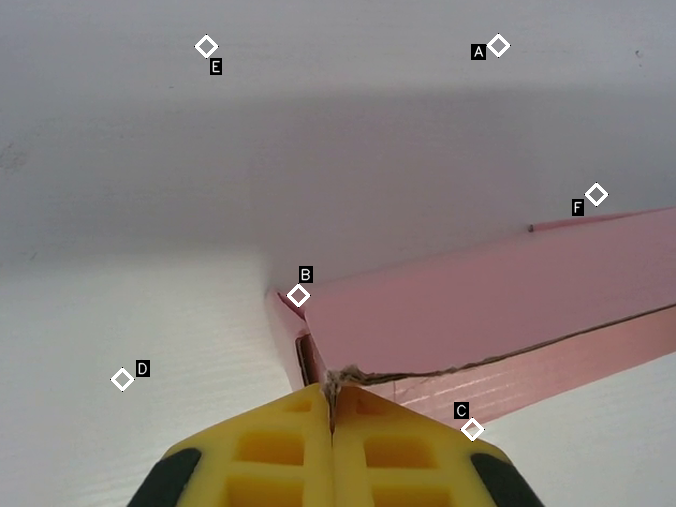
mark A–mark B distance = 17.3 cm
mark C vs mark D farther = mark C
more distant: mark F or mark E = mark F
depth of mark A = 22.9 cm
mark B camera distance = 19.8 cm
